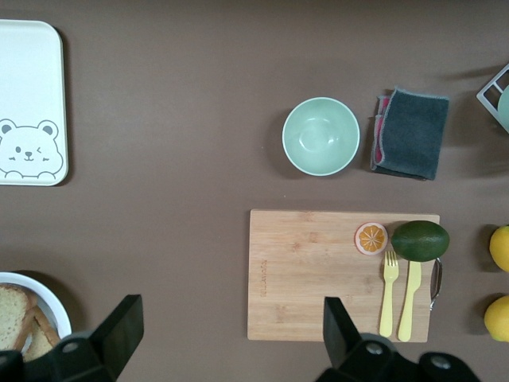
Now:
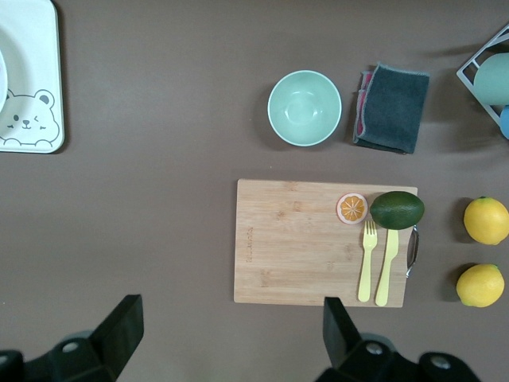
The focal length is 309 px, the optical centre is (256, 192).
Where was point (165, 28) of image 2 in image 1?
[173, 55]
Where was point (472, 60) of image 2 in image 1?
[493, 83]
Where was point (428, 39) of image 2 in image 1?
[446, 62]
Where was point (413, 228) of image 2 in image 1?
[436, 258]
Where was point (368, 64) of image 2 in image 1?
[385, 88]
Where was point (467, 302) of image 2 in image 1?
[497, 337]
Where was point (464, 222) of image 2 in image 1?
[490, 250]
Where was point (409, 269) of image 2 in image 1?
[432, 301]
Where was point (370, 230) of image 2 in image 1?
[390, 261]
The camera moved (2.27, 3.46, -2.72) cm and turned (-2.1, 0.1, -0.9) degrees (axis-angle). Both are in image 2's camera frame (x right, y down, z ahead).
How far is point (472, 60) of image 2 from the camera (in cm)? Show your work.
Match in image 1: (493, 83)
Lens distortion: small
With the camera's turn undone = (493, 83) rotated by (2.1, -0.1, 0.9) degrees = (497, 74)
Disparity in x = 497 - 472 = 25 px
Pixels from centre = 497 - 256 = 241 px
Depth = (focal length * move right - pixels from centre * move ahead) / disparity = (309 * 2.27 - 241 * (-2.72)) / 25 = (701.43 - (-655.52)) / 25 = 1356.95 / 25 = 54.3 cm
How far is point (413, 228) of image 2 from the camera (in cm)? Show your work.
Match in image 1: (436, 258)
Lens distortion: small
With the camera's turn undone = (436, 258) rotated by (2.1, -0.1, 0.9) degrees = (433, 249)
Disparity in y = 249 - 228 = 21 px
Pixels from centre = 249 - 192 = 57 px
Depth = (focal length * move down - pixels from centre * move ahead) / disparity = (309 * 3.46 - 57 * (-2.72)) / 21 = (1069.14 - (-155.04)) / 21 = 1224.18 / 21 = 58.3 cm
